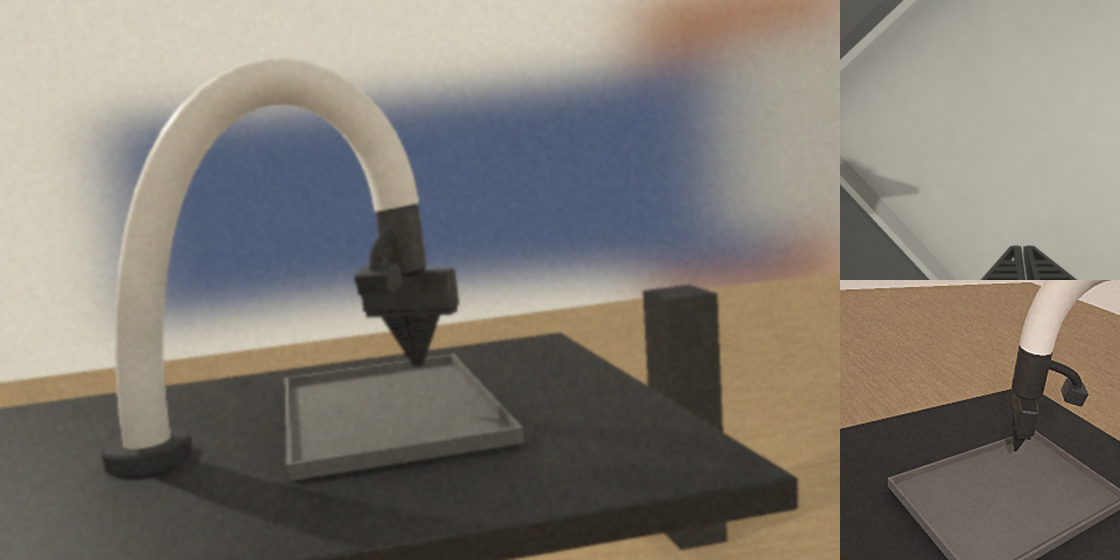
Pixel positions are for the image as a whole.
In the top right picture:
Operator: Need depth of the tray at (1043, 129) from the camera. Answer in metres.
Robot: 0.148 m
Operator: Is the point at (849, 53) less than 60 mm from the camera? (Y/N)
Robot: N
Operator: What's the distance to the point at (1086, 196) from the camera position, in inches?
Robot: 6.0 in
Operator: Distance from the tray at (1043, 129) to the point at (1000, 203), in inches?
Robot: 2.2 in
